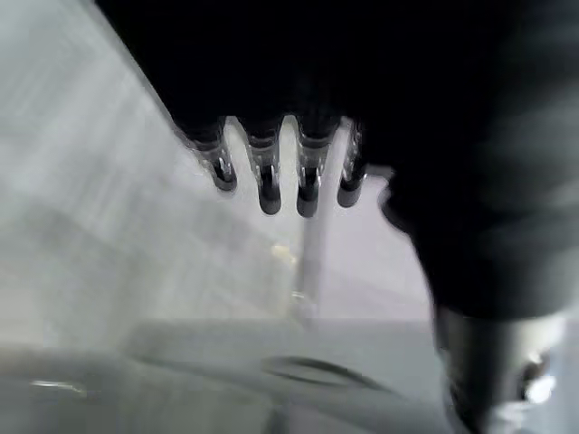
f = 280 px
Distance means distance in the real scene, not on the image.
the spot at 310,97 → the spot at 509,299 length - 61 mm.
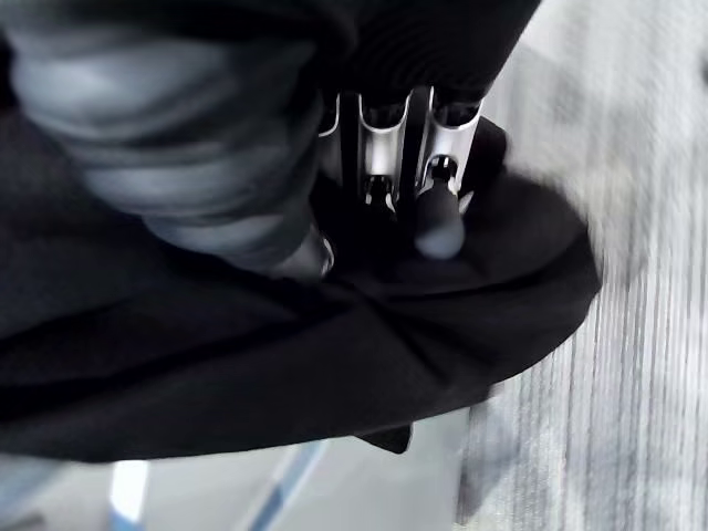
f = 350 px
the spot at 27,139 → the spot at 603,345 length - 346 mm.
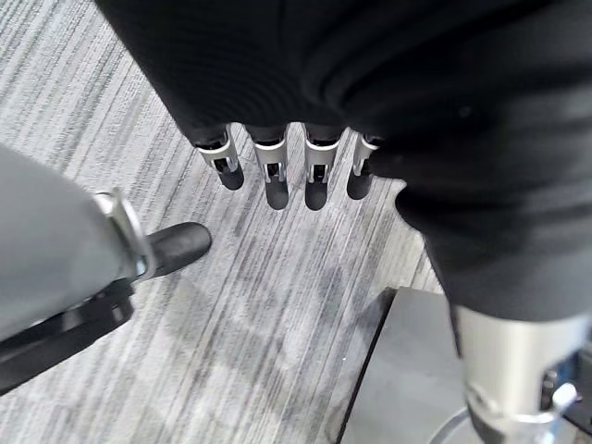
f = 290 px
the spot at 60,182 → the spot at 484,198 length - 204 mm.
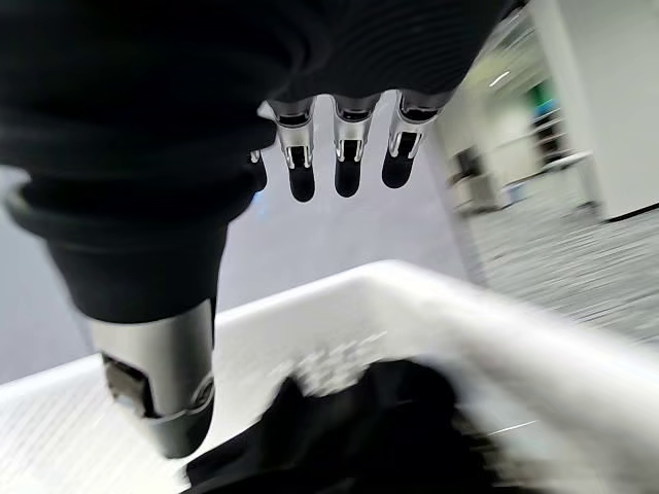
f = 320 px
the spot at 418,67 → the spot at 242,154 length - 50 mm.
